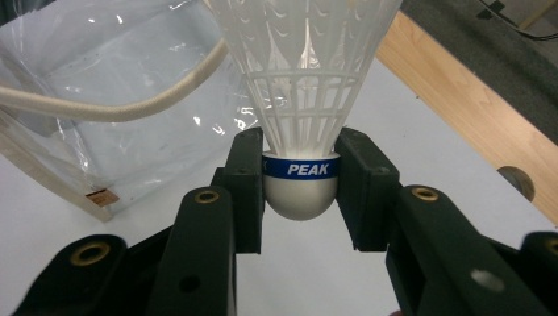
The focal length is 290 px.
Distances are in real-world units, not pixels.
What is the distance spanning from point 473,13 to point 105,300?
1590 mm

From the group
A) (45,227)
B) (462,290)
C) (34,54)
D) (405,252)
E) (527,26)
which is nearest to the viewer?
(462,290)

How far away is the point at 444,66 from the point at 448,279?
41.3 cm

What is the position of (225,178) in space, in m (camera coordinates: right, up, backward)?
(-0.014, -0.006, -0.077)

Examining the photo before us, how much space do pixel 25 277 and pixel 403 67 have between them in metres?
0.49

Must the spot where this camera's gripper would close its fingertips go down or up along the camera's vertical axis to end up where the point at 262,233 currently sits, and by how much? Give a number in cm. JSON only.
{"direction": "down", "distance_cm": 7.2}

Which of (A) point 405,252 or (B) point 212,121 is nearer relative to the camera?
(A) point 405,252

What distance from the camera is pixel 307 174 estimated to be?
0.09 metres

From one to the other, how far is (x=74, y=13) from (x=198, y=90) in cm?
20.3

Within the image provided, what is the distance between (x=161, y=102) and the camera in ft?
0.38

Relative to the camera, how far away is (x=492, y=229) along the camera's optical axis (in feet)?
0.98

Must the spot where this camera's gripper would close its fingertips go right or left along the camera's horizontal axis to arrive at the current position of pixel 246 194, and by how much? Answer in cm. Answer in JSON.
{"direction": "left", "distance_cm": 1.7}

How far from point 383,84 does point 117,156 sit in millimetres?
322

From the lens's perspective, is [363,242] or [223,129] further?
[223,129]

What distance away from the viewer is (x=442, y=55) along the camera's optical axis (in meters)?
0.39

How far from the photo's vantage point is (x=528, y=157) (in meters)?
0.35

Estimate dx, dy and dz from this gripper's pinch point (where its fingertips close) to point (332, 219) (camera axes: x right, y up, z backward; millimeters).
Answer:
(48, -58, -189)

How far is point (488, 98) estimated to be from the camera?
14.63 inches

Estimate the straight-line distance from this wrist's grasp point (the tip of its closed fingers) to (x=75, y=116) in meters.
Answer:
0.09

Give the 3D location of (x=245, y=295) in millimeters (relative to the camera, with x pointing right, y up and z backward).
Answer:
(-32, -134, -278)

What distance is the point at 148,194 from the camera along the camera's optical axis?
1.004ft

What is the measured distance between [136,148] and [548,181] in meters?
0.48

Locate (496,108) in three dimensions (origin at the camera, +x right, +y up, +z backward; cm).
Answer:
(28.2, 6.4, -36.7)

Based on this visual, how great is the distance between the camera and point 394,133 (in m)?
0.33

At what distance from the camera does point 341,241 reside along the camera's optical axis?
0.968ft

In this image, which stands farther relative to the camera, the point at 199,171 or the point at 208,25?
the point at 208,25

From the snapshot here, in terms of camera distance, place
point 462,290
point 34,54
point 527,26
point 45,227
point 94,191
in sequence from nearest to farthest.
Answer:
1. point 462,290
2. point 94,191
3. point 45,227
4. point 34,54
5. point 527,26
